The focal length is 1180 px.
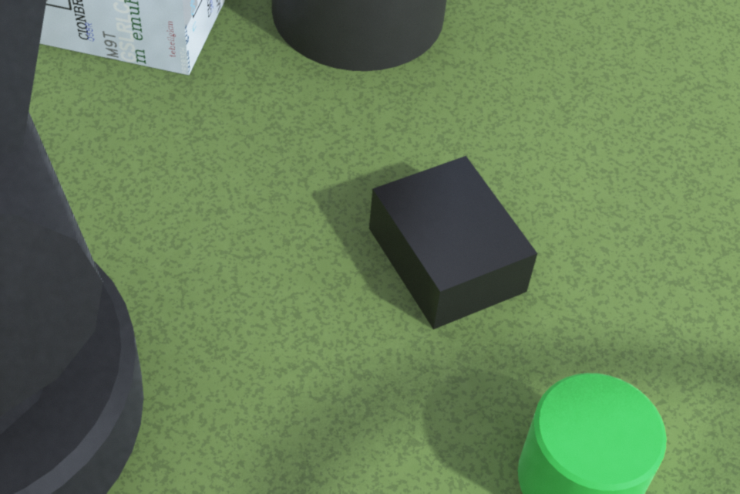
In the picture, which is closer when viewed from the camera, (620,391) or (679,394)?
(620,391)

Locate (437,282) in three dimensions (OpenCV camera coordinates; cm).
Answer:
(2.3, 1.2, 40.2)

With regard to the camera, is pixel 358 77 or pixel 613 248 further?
pixel 358 77

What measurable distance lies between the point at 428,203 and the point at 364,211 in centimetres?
3.5

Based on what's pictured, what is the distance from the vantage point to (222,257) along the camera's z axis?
0.432 meters

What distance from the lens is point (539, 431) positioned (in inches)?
14.01

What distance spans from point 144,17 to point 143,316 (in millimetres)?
128

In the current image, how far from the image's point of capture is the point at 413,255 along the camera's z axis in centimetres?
41.1

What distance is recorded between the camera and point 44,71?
485 millimetres

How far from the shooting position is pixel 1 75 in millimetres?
250

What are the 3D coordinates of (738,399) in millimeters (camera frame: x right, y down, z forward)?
(128, 53, 407)

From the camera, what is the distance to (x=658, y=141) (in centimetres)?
48.1

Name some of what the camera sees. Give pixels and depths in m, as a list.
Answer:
- block (451, 241): 0.413 m

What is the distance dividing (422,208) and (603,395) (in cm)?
9.8

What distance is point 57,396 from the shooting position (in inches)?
13.89

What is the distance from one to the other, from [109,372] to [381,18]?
0.193 m

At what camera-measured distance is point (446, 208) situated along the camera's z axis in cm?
42.2

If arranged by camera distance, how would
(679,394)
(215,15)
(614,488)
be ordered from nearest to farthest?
(614,488)
(679,394)
(215,15)
